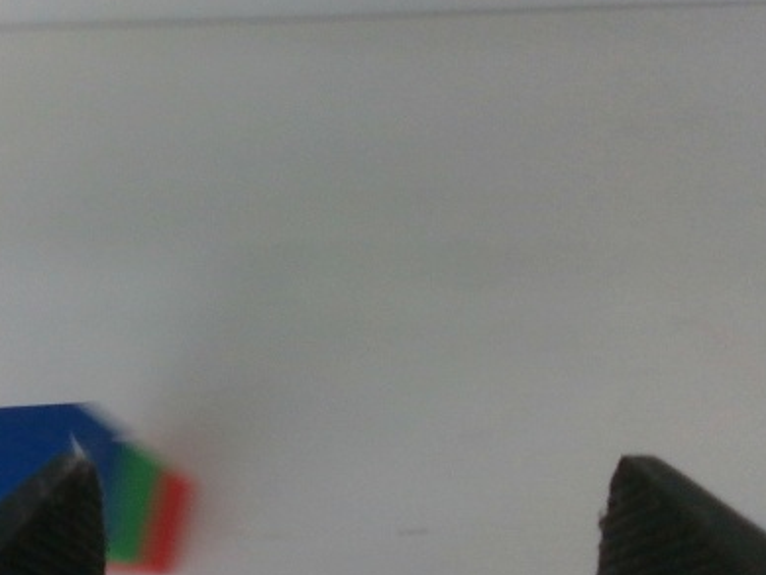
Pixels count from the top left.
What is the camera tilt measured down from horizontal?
approximately 65 deg
